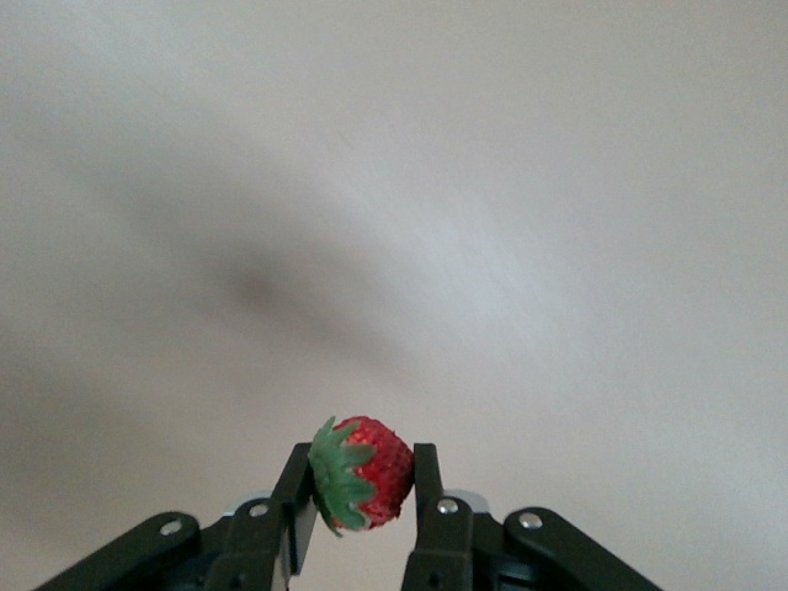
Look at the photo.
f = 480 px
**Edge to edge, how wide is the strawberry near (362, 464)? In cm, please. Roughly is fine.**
I'd put it at 3 cm.

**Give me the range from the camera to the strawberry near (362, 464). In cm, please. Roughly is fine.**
Depth: 13 cm.

